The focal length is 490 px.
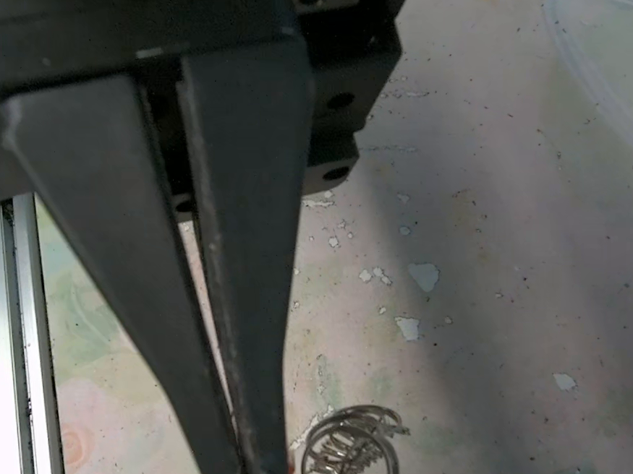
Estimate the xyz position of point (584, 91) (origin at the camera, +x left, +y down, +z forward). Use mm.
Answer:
(-192, -96, 392)

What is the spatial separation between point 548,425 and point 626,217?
0.145 meters

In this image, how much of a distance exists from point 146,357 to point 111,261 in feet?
0.052

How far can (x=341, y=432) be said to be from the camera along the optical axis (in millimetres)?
286

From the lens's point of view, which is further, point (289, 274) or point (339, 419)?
point (339, 419)

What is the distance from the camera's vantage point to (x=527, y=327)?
1.041 ft

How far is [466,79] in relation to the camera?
15.58 inches

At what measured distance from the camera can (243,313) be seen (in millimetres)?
78

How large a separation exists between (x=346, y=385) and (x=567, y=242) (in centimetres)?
17.2

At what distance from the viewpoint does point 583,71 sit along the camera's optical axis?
400 millimetres

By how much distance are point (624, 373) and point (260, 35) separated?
31.9cm

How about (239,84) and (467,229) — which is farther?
(467,229)

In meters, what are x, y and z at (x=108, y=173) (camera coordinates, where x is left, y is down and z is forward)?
(0.031, -0.008, 0.070)

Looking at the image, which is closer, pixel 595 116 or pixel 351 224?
pixel 351 224

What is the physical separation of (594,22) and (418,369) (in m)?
0.295

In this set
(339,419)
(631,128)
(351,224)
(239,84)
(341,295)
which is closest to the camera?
(239,84)

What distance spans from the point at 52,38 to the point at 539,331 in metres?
0.314

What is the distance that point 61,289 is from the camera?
32.2cm

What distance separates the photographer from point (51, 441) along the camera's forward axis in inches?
11.08

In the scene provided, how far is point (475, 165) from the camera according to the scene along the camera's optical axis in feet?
1.197

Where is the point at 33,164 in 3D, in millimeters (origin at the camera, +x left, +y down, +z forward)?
(41, -10, 68)

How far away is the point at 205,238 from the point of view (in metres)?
0.077

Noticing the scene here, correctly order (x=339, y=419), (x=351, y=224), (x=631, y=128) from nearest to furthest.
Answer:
(x=339, y=419), (x=351, y=224), (x=631, y=128)
